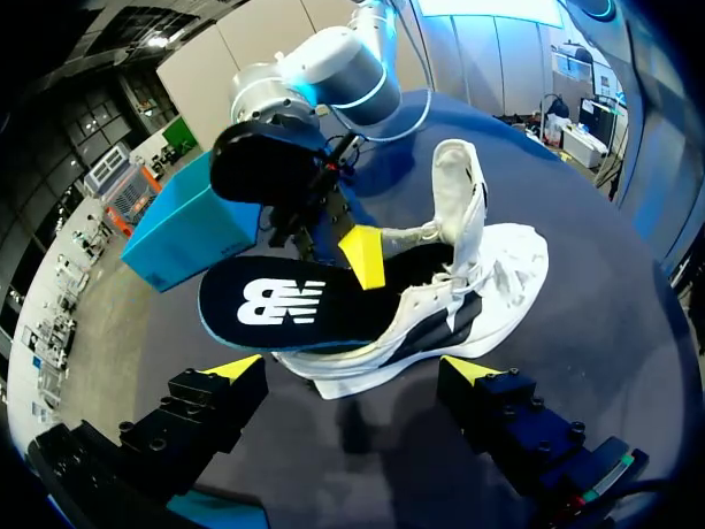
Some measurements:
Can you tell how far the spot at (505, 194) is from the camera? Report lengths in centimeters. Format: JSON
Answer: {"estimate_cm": 32}
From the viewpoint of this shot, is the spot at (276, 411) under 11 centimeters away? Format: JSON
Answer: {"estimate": false}
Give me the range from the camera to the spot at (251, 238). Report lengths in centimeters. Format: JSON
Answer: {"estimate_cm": 41}
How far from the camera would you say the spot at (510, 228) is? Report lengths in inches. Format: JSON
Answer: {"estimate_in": 8}
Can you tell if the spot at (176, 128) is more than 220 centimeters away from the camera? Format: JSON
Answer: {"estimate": true}
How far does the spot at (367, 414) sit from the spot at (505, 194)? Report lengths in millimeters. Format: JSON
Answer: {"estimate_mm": 359}
